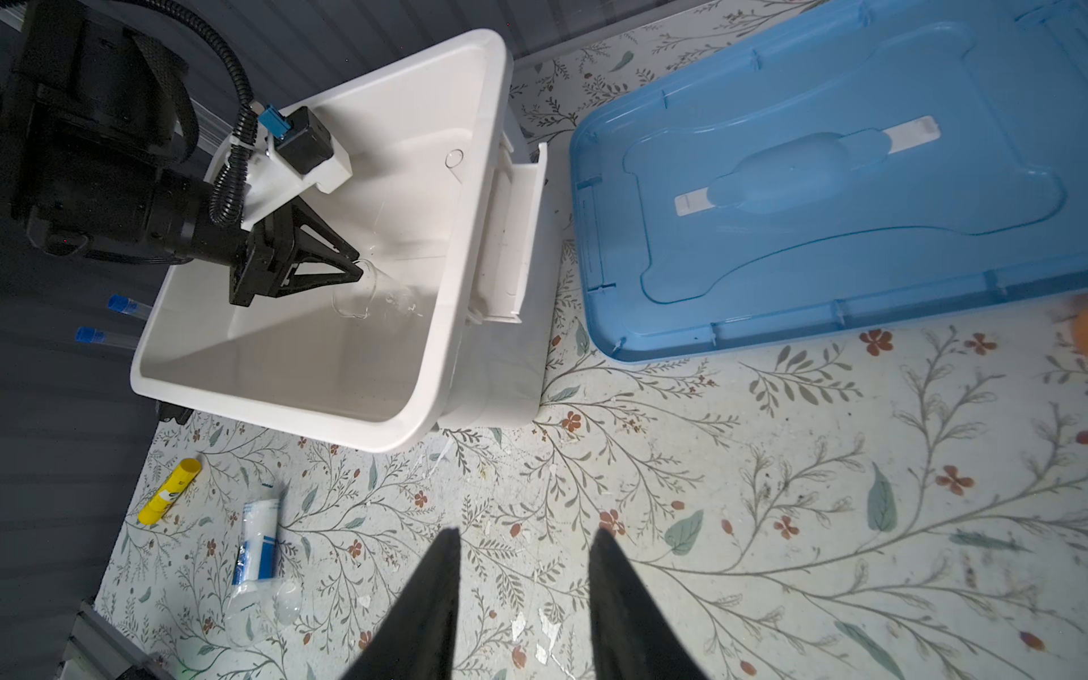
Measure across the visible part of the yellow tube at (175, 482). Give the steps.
True size ≈ 10.7 cm
Endpoints: (142, 523), (195, 459)
Apparent size = √((195 - 142)² + (523 - 459)²) = 83 px
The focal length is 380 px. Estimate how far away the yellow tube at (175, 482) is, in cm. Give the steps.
Distance from the camera = focal length × true size / apparent size = 380 × 10.7 / 83 = 49.0 cm
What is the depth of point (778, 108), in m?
0.306
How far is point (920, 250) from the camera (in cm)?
24.0
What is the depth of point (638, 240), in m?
0.327
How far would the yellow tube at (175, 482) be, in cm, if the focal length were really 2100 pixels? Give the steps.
Distance from the camera = focal length × true size / apparent size = 2100 × 10.7 / 83 = 270.7 cm
